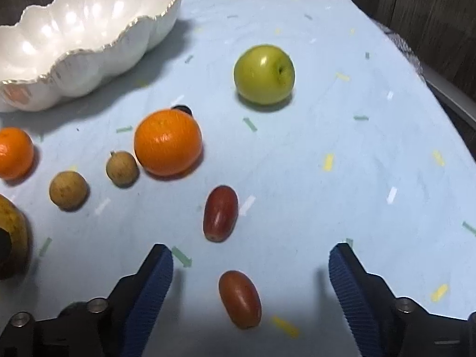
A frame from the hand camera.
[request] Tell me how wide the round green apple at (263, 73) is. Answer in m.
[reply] 0.046 m
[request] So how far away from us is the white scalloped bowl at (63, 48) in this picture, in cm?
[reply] 30.7 cm
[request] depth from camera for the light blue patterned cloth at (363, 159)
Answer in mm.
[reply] 192 mm
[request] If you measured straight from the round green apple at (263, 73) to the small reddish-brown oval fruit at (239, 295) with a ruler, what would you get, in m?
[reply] 0.150 m
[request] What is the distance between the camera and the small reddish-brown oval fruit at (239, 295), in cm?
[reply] 12.7 cm
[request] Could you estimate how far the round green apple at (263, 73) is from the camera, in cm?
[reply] 20.0 cm
